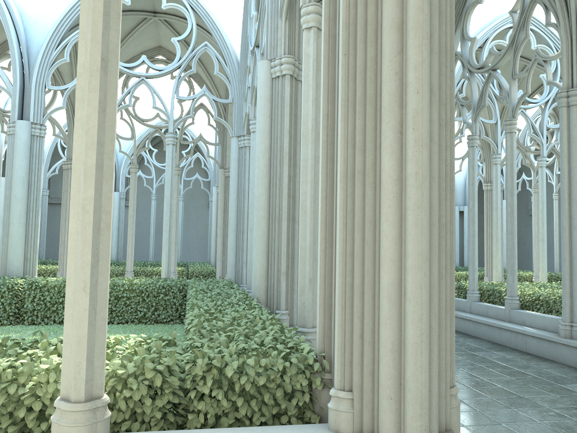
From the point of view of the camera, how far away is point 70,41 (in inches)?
418

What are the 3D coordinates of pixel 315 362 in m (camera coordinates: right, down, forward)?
(0.17, 0.90, 3.07)

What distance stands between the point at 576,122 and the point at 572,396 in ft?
13.4

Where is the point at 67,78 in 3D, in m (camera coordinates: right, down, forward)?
(-6.40, -4.00, 14.50)

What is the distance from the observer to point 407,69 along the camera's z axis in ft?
8.70

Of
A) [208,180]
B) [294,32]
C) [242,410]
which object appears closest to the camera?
[242,410]

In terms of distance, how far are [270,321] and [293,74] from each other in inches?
135

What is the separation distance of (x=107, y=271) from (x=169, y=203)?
846cm

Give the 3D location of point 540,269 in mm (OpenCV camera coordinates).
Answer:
(6310, 1335, 12532)

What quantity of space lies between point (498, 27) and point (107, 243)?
12.8 metres

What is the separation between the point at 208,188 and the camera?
2821 cm

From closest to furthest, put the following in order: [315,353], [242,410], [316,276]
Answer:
[242,410] < [315,353] < [316,276]

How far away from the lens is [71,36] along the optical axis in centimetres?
1061

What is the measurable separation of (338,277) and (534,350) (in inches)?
256

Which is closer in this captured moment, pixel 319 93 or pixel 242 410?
pixel 242 410

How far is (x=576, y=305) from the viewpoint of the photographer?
7.30 meters

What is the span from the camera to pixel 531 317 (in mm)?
8437

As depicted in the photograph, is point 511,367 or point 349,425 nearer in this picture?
point 349,425

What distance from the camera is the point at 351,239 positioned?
109 inches

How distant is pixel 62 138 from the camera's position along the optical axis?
15.0 metres

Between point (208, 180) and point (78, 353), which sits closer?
point (78, 353)

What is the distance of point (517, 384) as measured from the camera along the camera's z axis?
605 centimetres

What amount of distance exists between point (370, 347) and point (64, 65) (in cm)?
1440
